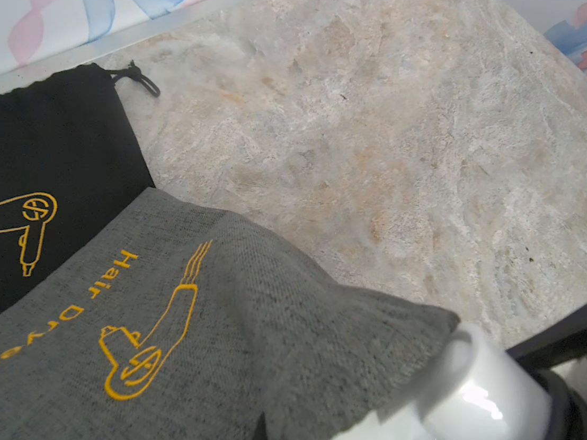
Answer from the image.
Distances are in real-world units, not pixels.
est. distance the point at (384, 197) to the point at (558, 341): 22.3cm
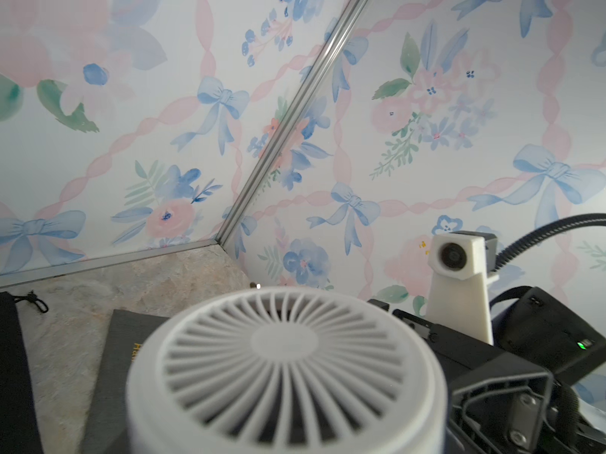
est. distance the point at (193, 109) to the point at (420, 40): 52.8cm
